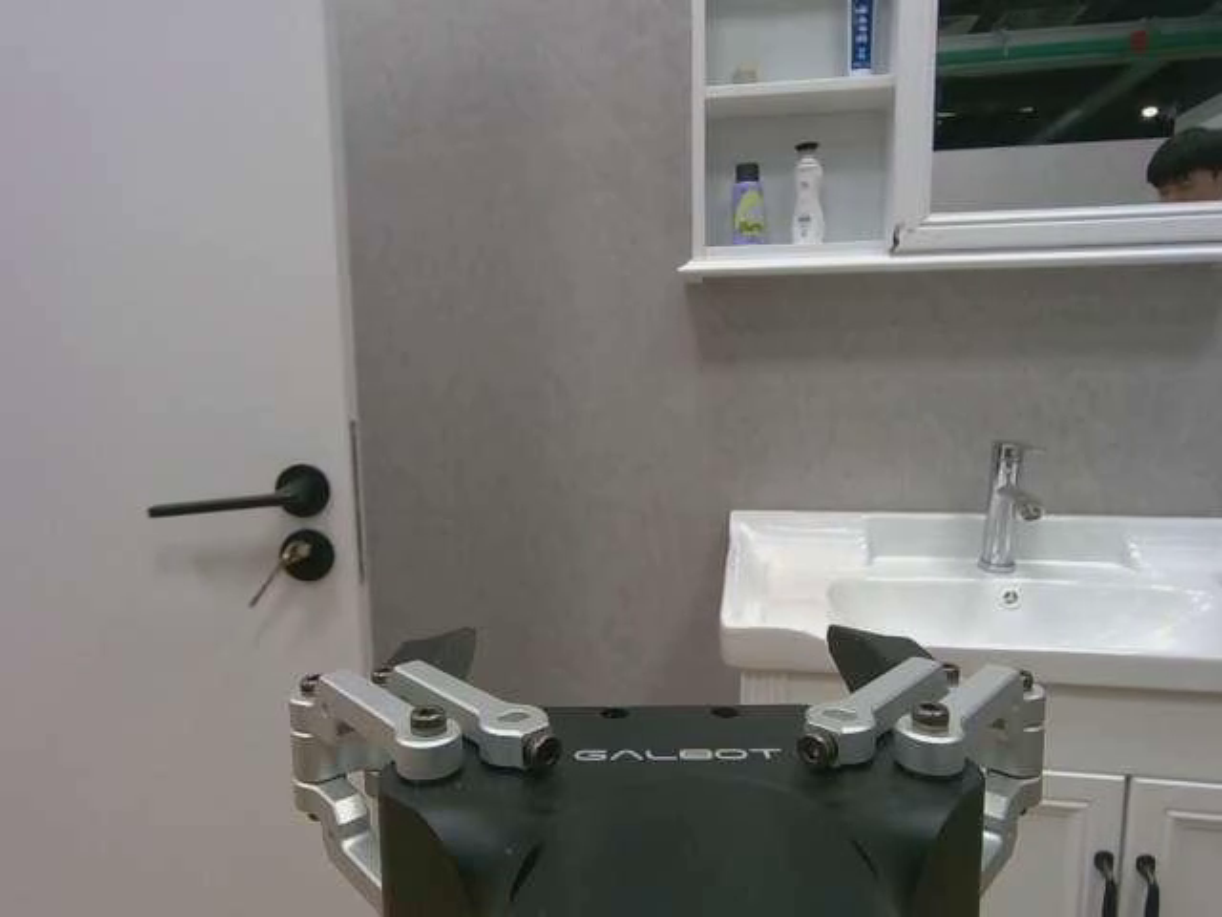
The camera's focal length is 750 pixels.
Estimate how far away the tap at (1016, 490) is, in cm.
110.2
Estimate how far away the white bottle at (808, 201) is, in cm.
109.2
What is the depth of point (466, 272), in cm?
122.9
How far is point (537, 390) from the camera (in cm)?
124.0
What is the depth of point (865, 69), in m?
1.052
